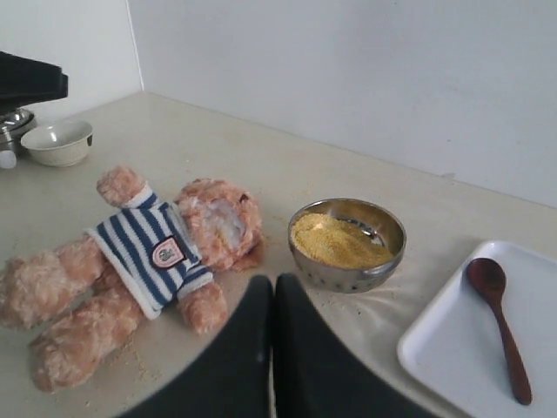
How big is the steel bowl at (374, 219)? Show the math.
Actual span ≈ 13.2 cm
Edge pixels: (289, 245), (405, 245)
Apparent span = 405 - 289 = 116 px
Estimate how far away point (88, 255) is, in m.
0.447
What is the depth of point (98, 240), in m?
0.459
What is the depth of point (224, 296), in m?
0.517
